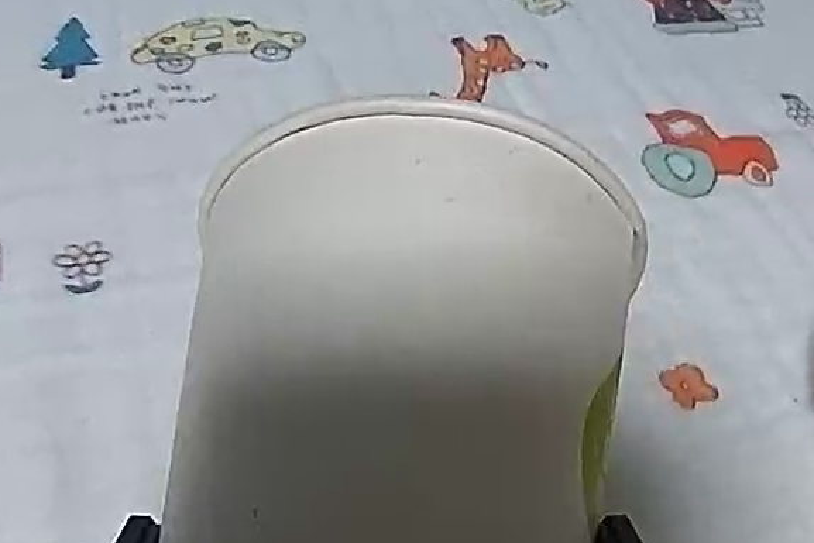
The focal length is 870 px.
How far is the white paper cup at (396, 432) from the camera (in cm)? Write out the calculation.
Actual size ≈ 5.5 cm
Opposite edges: (180, 401), (599, 462)
Size in the image = sqrt((599 - 180)^2 + (462 - 401)^2) = 423 px
Distance from the camera = focal length * actual size / size in the image = 870 * 5.5 / 423 = 11.3 cm
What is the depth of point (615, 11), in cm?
27.9
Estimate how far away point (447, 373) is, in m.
0.103
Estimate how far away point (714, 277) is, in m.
0.206
